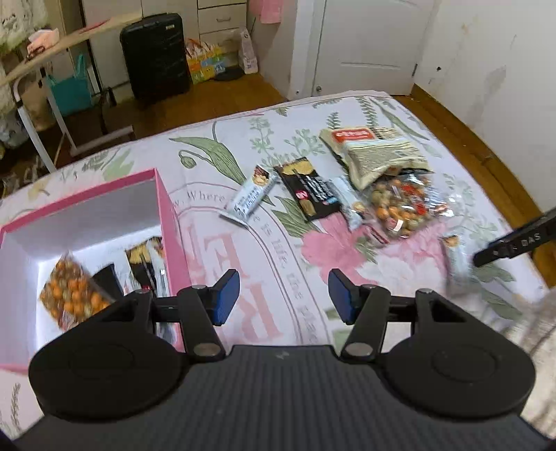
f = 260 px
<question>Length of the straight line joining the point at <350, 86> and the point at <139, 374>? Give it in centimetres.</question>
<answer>167.4</answer>
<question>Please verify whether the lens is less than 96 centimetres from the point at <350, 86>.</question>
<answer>No.</answer>
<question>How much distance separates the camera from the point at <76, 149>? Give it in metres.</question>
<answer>0.979</answer>
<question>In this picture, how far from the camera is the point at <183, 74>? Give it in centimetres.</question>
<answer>132.1</answer>
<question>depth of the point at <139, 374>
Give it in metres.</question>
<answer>0.047</answer>
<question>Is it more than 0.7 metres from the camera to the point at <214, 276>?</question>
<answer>No.</answer>
